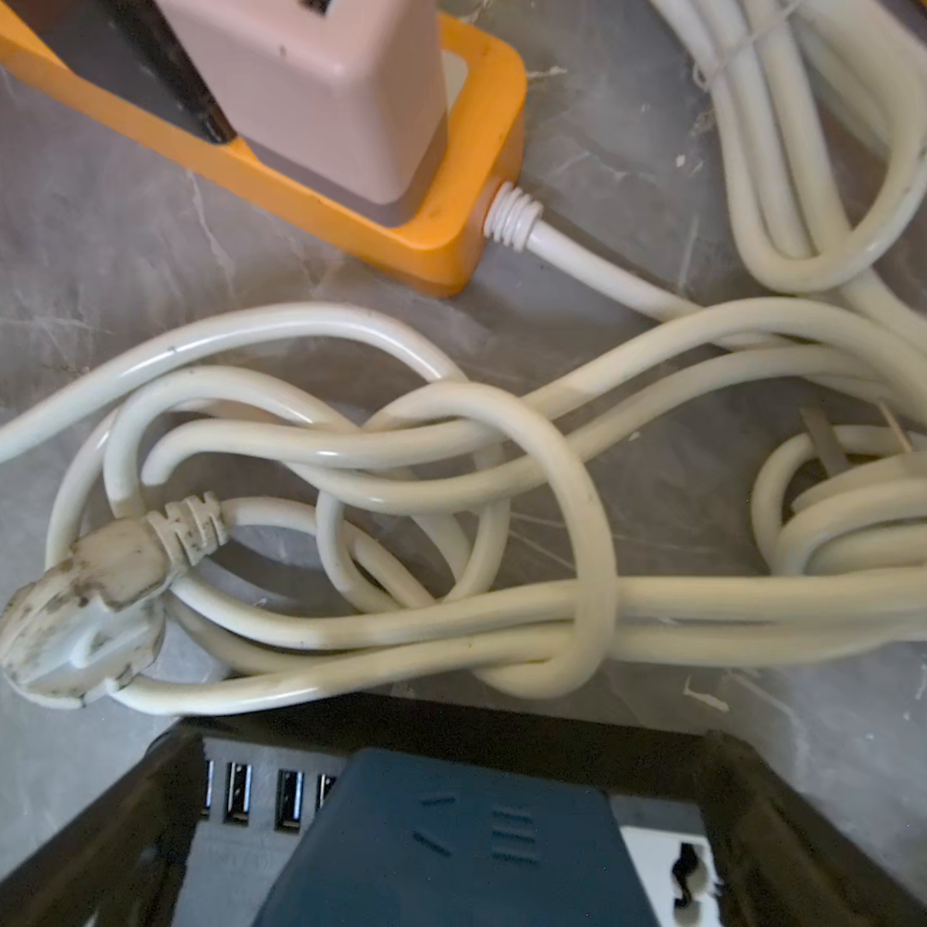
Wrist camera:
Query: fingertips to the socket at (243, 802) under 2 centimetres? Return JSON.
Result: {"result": false}
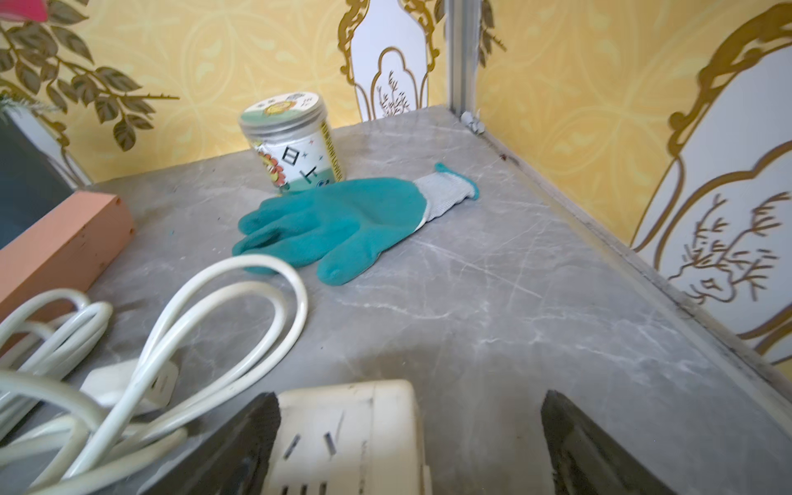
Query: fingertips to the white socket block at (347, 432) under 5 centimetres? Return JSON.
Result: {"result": true}
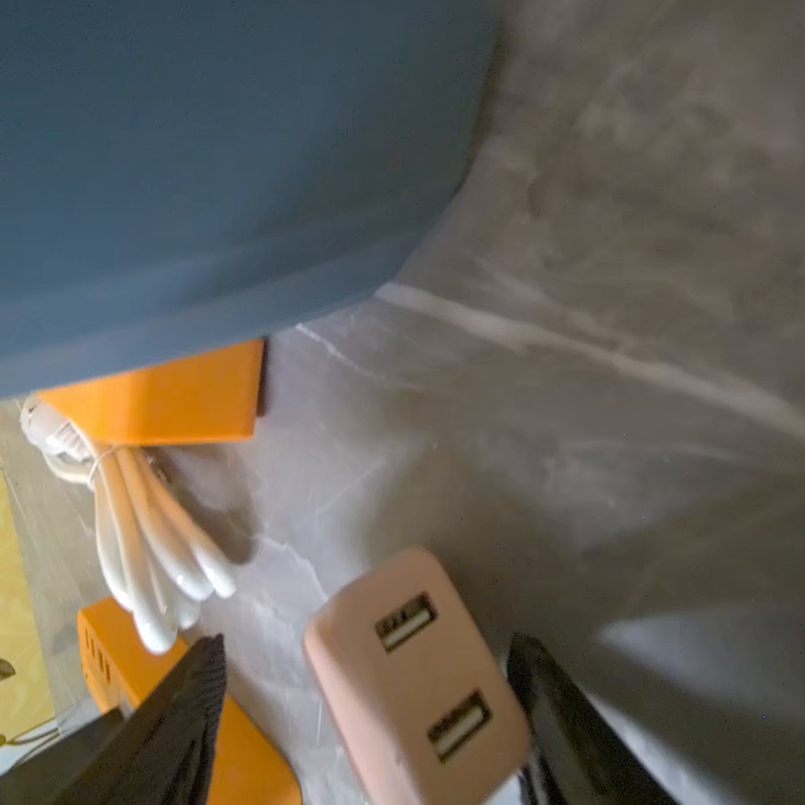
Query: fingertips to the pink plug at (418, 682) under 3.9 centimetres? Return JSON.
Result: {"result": true}
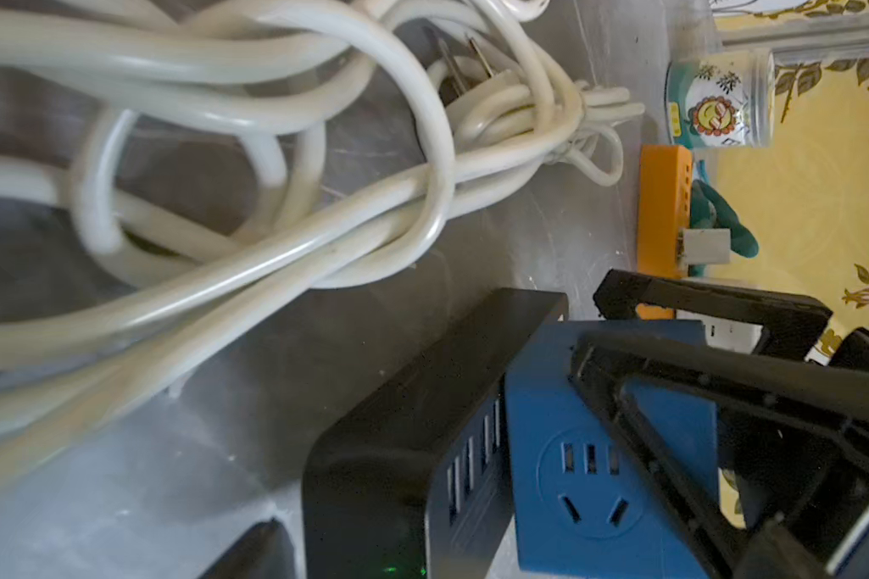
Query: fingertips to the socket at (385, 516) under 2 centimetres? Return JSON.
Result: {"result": false}
